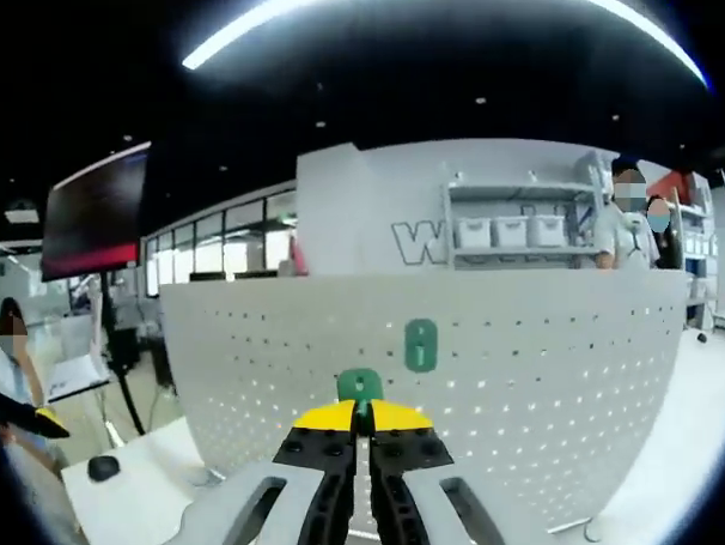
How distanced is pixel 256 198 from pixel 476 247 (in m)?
3.614

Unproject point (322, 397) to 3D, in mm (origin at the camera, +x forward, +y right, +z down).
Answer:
(220, -38, 119)

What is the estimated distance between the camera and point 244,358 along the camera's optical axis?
0.822 feet

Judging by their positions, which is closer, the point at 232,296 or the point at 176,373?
the point at 232,296

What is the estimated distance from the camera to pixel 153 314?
3462 mm

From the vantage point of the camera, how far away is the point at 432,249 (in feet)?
8.609

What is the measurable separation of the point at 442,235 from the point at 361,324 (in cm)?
256.0

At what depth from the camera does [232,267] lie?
4163 millimetres

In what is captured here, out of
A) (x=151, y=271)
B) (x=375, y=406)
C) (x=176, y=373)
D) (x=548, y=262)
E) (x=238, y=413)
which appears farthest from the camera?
(x=151, y=271)

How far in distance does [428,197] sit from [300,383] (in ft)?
8.796

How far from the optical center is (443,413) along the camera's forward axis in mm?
185

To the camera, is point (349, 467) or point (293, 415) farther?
point (293, 415)

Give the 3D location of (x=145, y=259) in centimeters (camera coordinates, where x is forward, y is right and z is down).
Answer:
(427.3, -502.7, -37.2)

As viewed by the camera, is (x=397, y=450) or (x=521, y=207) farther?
(x=521, y=207)

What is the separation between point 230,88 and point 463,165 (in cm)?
250.4

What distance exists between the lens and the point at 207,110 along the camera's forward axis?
1.820 metres

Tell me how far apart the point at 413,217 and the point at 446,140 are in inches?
39.76

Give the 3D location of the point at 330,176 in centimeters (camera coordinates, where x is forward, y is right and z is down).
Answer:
(281.2, -36.9, -112.4)

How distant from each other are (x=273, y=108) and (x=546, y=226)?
2748 mm

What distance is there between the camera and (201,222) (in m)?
4.473

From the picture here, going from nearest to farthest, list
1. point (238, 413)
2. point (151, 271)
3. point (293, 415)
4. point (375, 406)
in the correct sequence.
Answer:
1. point (375, 406)
2. point (293, 415)
3. point (238, 413)
4. point (151, 271)

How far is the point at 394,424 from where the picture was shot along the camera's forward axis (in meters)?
0.079

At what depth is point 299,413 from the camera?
0.754 feet
